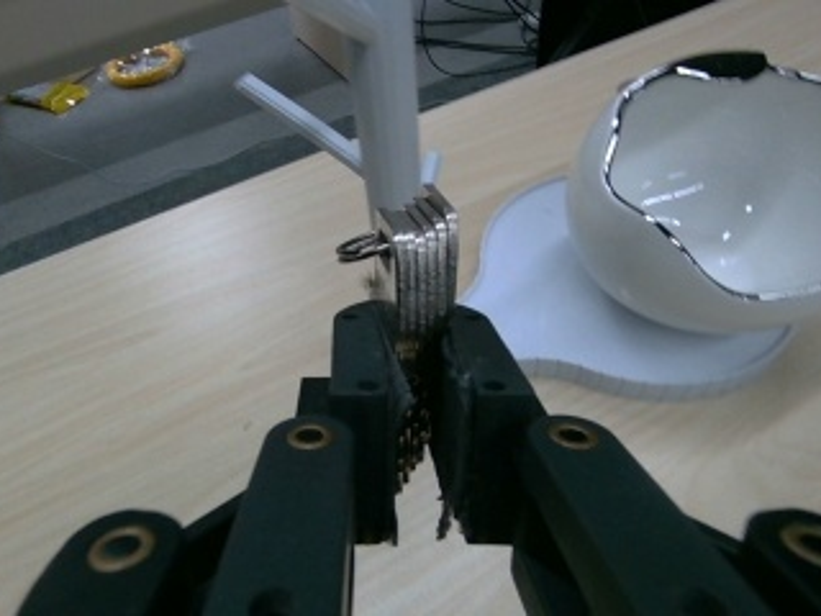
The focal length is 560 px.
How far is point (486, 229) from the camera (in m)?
0.341
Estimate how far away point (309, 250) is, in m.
0.367
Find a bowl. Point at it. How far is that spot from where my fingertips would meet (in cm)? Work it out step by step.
Where the fingertips would meet: pixel (409, 345), depth ≈ 11.4 cm
Bowl: pixel (737, 198), depth ≈ 29.3 cm
Forward = object depth - fingertip depth = 29.3 - 11.4 = 17.9 cm
Right of the fingertips ≈ 19.0 cm
Down from the fingertips ≈ -6.6 cm
Straight-line distance = sqrt(forward^2 + right^2 + down^2) = sqrt(17.9^2 + 19.0^2 + (-6.6)^2) = 26.9 cm
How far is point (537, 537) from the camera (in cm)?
7.3
